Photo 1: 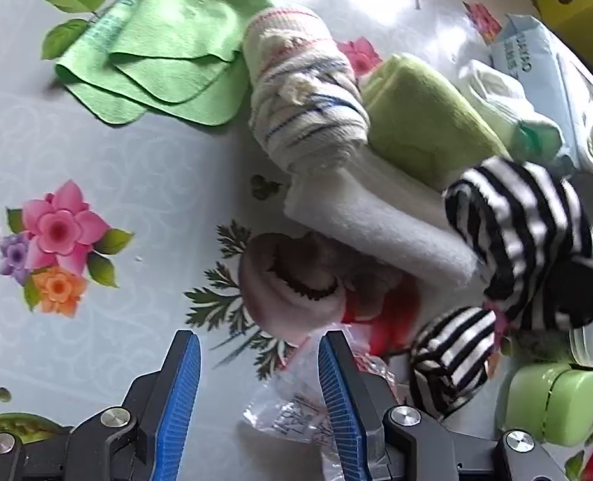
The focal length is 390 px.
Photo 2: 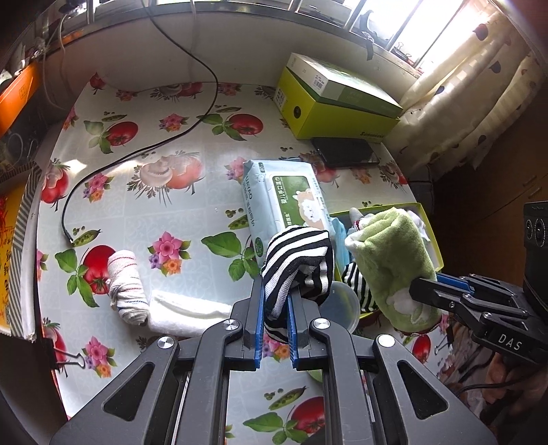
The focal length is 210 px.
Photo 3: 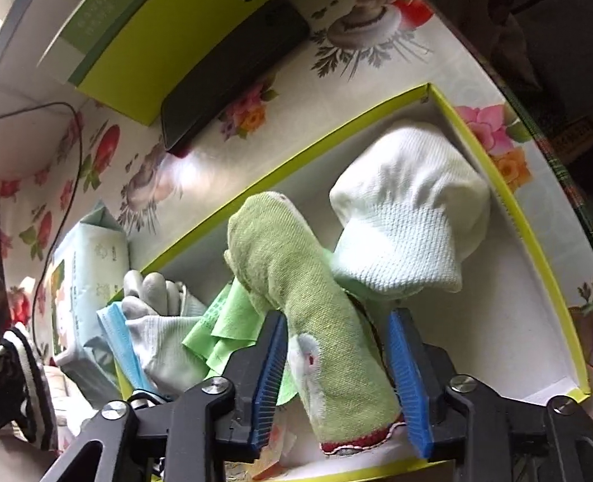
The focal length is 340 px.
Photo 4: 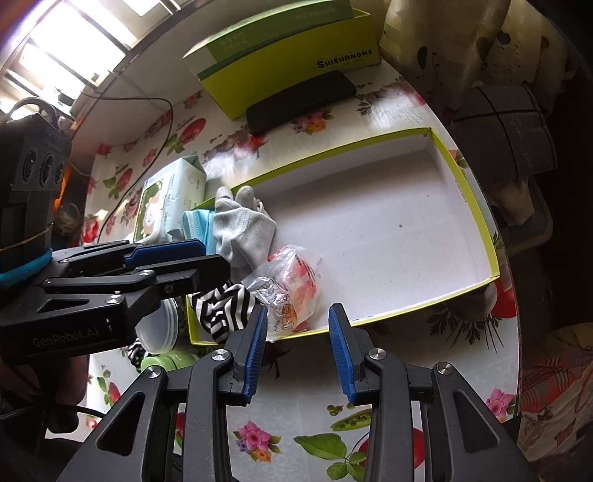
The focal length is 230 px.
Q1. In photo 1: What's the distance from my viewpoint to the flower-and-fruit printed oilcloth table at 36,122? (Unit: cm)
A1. 14.5cm

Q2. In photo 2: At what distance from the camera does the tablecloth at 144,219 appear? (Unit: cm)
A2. 25.3cm

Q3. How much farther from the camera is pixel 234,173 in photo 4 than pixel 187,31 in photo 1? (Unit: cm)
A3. 11.2cm

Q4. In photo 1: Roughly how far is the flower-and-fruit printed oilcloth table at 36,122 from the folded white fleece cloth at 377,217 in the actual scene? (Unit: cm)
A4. 16.5cm

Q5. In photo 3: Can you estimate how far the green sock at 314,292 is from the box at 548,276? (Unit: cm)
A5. 9.0cm

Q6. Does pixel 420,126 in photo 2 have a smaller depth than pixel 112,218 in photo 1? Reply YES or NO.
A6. NO

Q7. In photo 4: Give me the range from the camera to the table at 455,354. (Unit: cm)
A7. 14.6cm

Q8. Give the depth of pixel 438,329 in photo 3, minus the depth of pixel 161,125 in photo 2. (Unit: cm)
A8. -17.4cm

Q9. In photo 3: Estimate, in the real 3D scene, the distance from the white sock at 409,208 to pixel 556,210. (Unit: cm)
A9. 7.2cm

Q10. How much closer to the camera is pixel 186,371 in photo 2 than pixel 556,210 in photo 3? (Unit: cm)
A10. 5.8cm

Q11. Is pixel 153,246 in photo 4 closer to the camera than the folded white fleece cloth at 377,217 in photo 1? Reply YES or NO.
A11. YES

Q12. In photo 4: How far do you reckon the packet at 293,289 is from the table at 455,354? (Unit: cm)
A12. 15.4cm

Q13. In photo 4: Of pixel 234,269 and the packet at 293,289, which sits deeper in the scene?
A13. pixel 234,269

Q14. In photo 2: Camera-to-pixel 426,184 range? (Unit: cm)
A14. 71.1cm

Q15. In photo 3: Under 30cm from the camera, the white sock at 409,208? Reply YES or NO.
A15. YES

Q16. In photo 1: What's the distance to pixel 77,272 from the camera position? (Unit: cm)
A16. 14.7cm

